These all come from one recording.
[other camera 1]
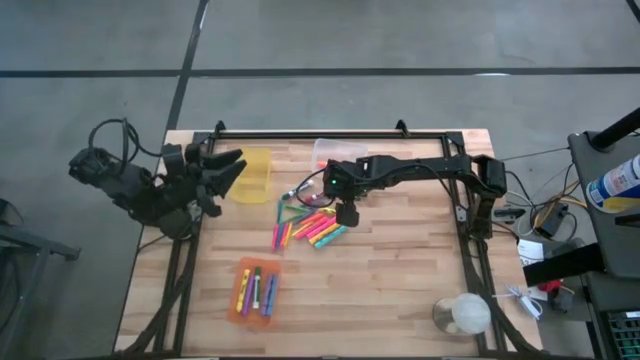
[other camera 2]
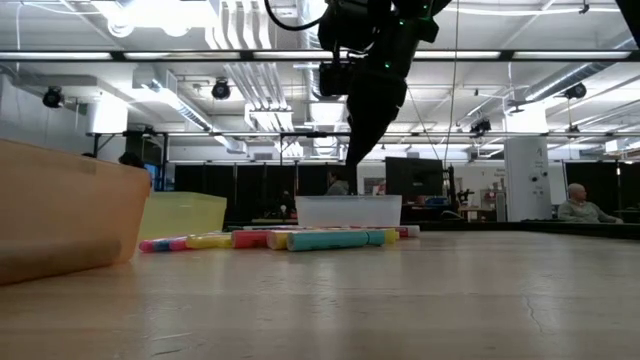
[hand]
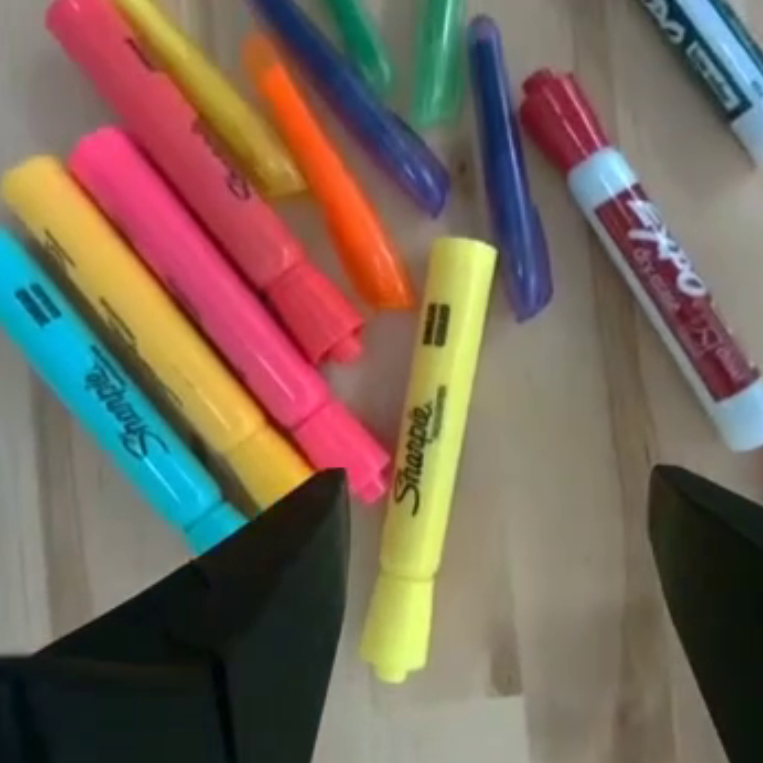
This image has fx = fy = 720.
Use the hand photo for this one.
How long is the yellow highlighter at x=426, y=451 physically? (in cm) 12.0
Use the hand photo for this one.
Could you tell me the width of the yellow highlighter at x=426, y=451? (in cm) 1.7
